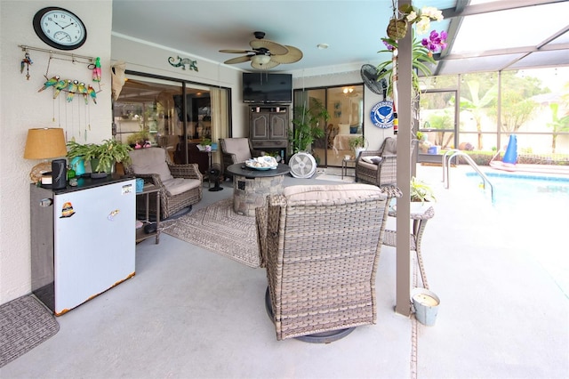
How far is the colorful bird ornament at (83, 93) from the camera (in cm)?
226.8
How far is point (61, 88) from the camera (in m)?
2.123
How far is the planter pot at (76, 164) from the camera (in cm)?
221.3
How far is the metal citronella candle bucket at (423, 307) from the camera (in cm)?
177.9
